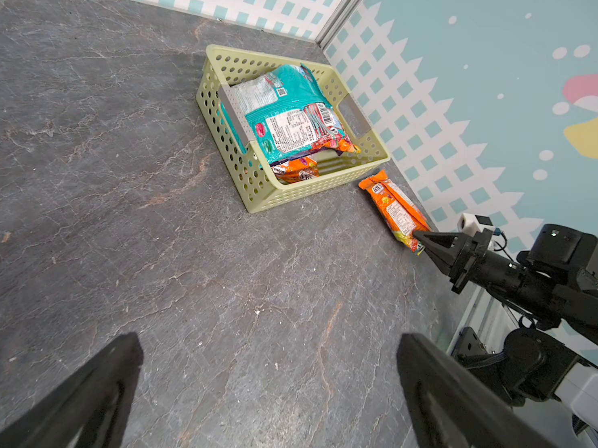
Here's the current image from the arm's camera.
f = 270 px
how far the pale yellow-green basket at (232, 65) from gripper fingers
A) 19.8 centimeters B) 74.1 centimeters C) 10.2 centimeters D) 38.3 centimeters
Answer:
D)
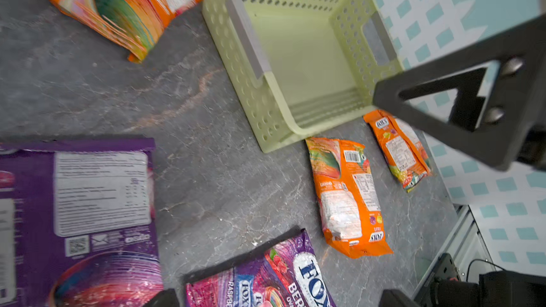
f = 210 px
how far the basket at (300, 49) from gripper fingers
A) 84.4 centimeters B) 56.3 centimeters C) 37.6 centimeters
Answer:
C)
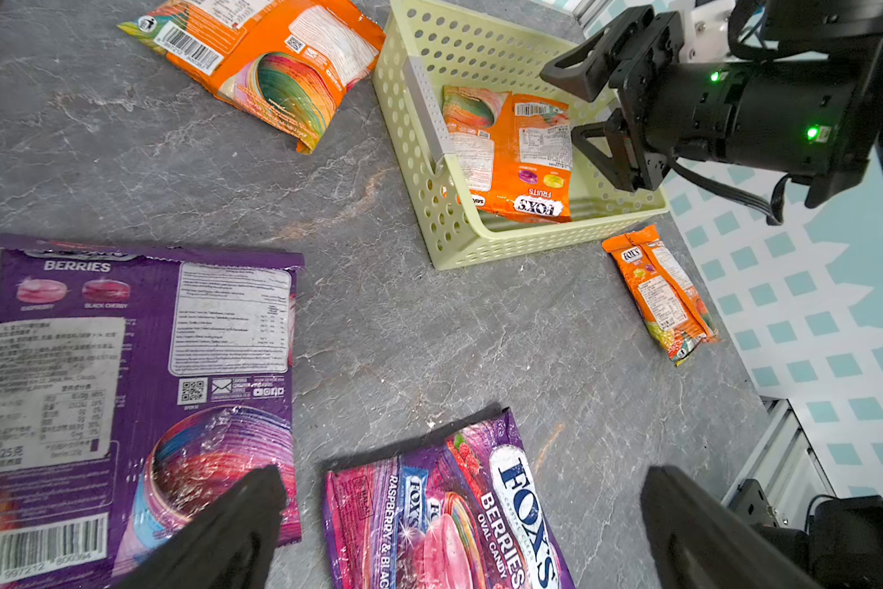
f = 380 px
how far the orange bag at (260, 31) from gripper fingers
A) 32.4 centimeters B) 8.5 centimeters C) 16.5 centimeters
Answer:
A)
